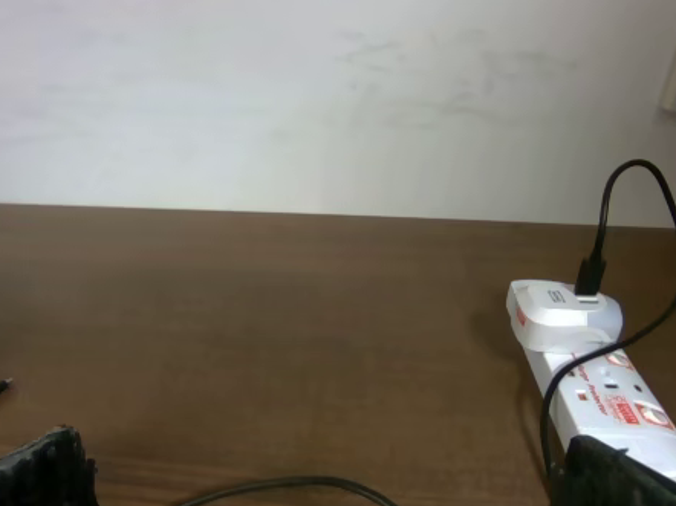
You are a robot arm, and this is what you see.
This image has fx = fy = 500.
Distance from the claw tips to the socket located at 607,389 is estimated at 0.291 m.
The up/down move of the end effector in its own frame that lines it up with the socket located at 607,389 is 0.129 m down.
